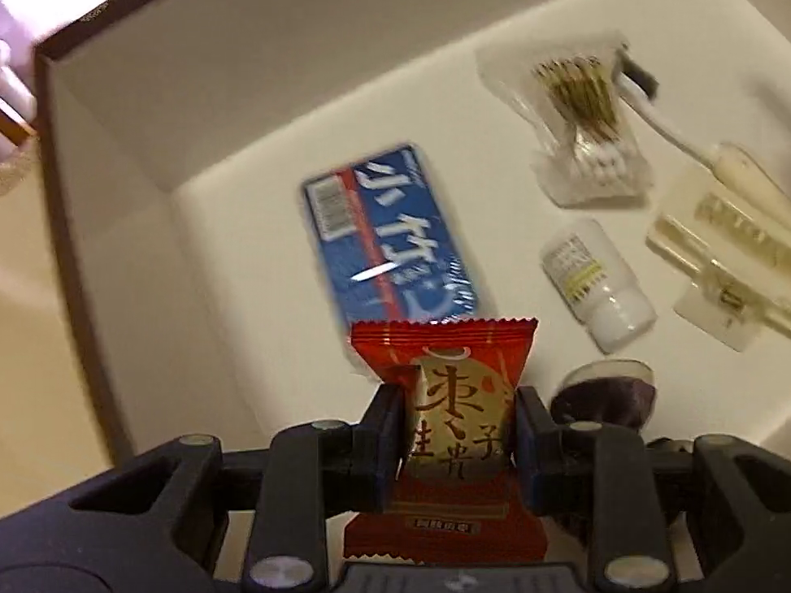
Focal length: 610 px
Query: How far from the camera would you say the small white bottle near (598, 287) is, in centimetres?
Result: about 21.9 centimetres
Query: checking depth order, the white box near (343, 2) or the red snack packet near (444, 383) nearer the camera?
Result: the red snack packet
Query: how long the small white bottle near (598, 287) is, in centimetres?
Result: about 4.7 centimetres
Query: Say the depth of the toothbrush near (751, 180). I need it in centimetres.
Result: about 24.3 centimetres
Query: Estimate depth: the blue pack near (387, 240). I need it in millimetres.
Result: about 224 millimetres
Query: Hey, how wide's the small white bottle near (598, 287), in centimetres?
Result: about 2.8 centimetres
